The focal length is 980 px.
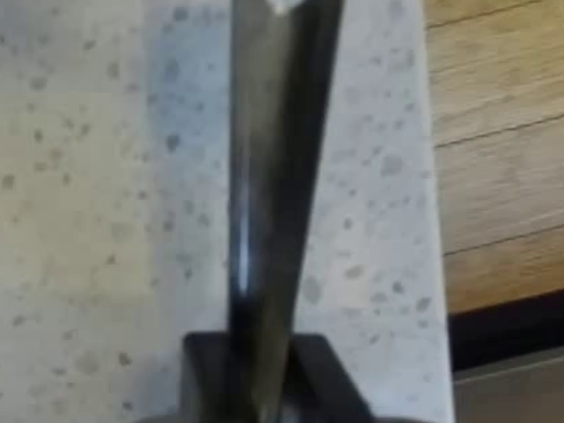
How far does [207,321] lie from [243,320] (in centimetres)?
3.2

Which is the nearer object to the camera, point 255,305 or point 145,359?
point 255,305

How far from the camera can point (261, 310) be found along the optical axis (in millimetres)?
154

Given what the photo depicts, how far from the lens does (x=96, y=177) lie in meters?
0.172

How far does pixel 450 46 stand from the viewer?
3.946ft

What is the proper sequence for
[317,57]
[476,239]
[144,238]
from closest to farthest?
[317,57] < [144,238] < [476,239]

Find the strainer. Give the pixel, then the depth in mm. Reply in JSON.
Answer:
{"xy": [284, 124], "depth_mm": 144}

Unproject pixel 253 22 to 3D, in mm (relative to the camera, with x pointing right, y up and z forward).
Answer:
(-5, 26, 141)

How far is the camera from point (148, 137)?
0.564 ft

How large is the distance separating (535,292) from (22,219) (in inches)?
48.90

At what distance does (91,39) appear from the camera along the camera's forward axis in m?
0.164

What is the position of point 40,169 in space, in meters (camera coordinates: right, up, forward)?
(-0.042, 0.008, 0.168)

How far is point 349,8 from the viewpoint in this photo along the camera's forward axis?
0.572ft

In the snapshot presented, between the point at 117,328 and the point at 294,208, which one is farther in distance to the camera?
the point at 117,328

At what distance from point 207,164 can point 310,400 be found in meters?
0.048

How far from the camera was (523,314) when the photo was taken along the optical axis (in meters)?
1.338

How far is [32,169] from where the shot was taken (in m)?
0.168

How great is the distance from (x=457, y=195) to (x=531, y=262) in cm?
14.5
